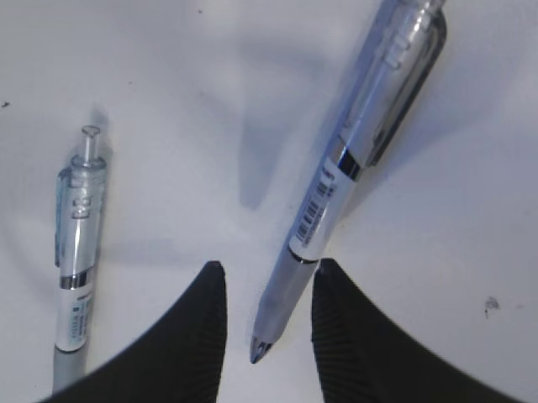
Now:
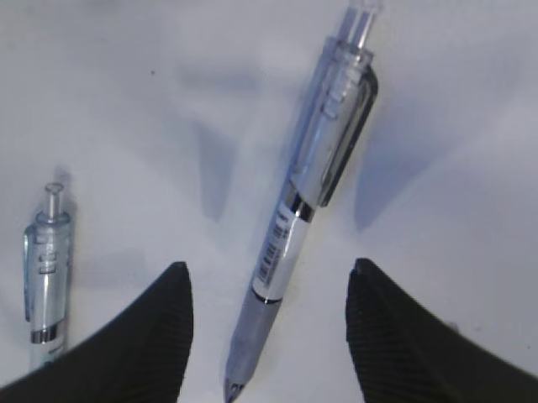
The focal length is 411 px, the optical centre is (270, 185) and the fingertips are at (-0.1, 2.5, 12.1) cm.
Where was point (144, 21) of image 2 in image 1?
out of view
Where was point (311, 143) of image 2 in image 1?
[367, 94]
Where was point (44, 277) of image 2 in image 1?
[77, 222]
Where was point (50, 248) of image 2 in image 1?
[84, 192]
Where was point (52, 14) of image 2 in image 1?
out of view
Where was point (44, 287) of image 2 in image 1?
[76, 232]
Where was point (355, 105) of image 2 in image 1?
[419, 55]
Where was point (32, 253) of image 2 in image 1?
[65, 196]
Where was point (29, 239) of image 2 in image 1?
[63, 183]
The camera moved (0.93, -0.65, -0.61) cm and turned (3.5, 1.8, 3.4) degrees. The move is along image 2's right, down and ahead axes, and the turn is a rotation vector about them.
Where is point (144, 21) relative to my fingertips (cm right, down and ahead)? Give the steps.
Match in image 1: out of view, so can't triangulate
Depth by eye ≈ 11.8 cm
Right of the camera = (x − centre x) × depth ÷ focal length = (144 − 270) × 11.8 ÷ 411 = -3.6 cm
Down from the camera = (y − centre y) × depth ÷ focal length = (21 − 185) × 11.8 ÷ 411 = -4.7 cm
From the fingertips = (right, down, depth) − fingertips = (-3.6, -4.7, 11.8) − (-0.1, 2.5, 12.1) = (-3.5, -7.2, -0.3) cm
Would closing now pinch that exact spot? no
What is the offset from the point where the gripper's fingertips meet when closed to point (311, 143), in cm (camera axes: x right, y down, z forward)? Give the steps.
Match in image 1: (367, 94)
Lens distortion: small
Corrected for the turn = (367, 94) rotated by (-3.5, -1.8, -3.4) degrees = (348, 115)
Disparity in x = 348 − 311 = 37 px
Pixels from centre = 348 − 270 = 78 px
Depth = (focal length × move right − pixels from centre × move ahead) ÷ disparity = (411 × 0.93 − 78 × (-0.61)) ÷ 37 = (382.23 − (-47.58)) ÷ 37 = 429.81 ÷ 37 = 11.6 cm
Right of the camera = (x − centre x) × depth ÷ focal length = (311 − 270) × 11.6 ÷ 411 = 1.2 cm
Down from the camera = (y − centre y) × depth ÷ focal length = (143 − 185) × 11.6 ÷ 411 = -1.2 cm
From the fingertips = (right, down, depth) − fingertips = (1.2, -1.2, 11.6) − (-0.1, 2.5, 12.1) = (1.3, -3.7, -0.5) cm
Would closing now pinch that exact spot? no
